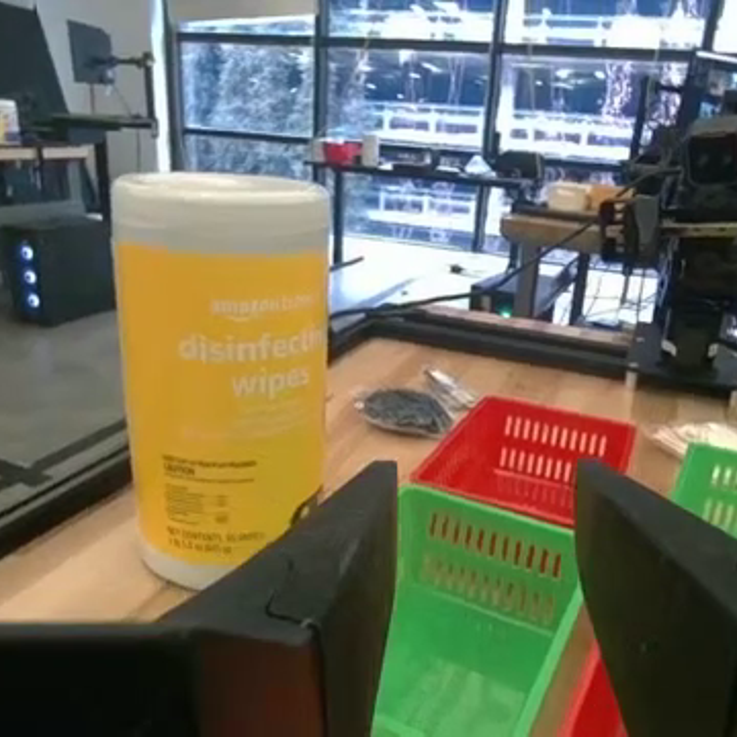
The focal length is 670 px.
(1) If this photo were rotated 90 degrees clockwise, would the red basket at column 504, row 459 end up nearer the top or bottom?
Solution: bottom
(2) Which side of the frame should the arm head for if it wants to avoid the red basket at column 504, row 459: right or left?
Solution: left
